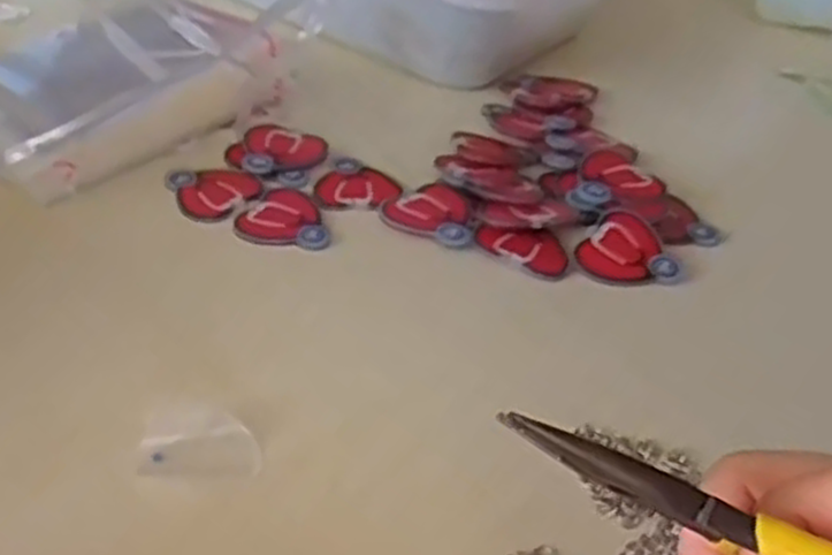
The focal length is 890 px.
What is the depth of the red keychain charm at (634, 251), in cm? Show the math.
Opposite edges: (575, 260), (679, 261)
True size ≈ 5.5 cm
Apparent size = sqrt((679 - 575)^2 + (261 - 260)^2) = 104 px
Distance = focal length * true size / apparent size = 890 * 5.5 / 104 = 47.1 cm
